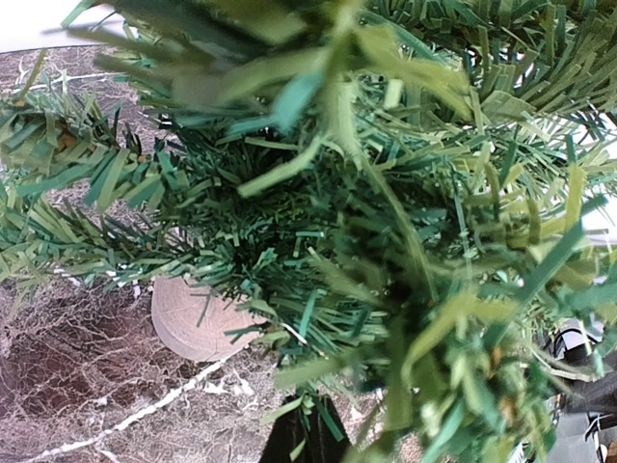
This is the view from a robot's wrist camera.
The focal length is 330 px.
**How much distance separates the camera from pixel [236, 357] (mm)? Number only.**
279

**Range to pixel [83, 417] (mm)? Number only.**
192

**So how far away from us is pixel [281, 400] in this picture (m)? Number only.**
0.275

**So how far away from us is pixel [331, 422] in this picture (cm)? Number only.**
7.2

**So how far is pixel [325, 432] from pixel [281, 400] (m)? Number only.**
0.233

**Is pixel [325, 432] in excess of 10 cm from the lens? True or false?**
false

